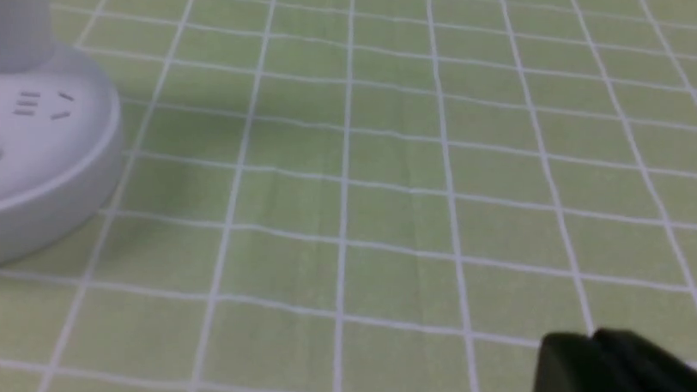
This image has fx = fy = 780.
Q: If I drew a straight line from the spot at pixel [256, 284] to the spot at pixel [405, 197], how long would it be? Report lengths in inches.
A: It's about 3 inches.
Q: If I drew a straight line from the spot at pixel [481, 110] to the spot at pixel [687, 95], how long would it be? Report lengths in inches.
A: It's about 5 inches.
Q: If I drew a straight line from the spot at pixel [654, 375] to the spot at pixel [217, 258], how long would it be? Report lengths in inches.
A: It's about 9 inches.
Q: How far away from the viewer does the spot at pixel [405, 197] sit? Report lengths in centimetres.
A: I'd say 35 centimetres.
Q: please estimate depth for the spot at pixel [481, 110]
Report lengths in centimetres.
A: 41 centimetres.
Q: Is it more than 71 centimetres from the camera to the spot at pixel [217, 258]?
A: No
